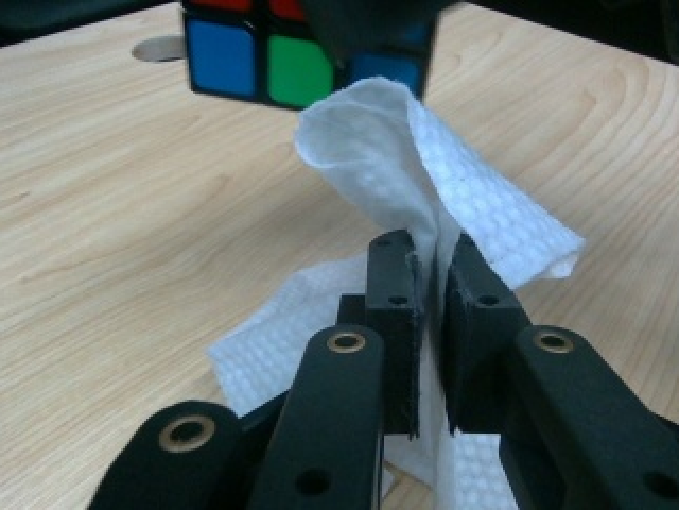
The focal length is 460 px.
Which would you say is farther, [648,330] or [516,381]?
[648,330]

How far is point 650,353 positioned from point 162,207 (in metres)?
0.218

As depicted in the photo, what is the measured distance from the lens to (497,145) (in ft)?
0.841

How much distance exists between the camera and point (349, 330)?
0.247ft

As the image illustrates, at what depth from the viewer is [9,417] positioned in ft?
0.512

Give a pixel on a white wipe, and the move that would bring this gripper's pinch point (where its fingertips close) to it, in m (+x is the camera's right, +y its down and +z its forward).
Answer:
(429,181), offset (0.000, -0.024, -0.012)

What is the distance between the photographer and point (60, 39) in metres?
0.372

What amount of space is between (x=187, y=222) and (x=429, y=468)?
6.02 inches

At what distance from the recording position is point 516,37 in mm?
363

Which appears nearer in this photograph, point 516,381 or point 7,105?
point 516,381

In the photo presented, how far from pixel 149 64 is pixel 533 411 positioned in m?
0.354

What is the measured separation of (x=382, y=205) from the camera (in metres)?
0.108

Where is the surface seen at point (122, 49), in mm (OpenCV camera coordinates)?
(-161, -152, 356)

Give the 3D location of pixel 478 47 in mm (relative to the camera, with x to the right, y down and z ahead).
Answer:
(109, -162, 350)

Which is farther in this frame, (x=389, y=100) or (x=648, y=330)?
(x=648, y=330)

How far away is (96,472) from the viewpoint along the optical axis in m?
0.142

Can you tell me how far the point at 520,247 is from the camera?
0.095 m

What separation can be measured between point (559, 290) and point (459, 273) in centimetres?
11.8

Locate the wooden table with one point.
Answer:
(66, 192)
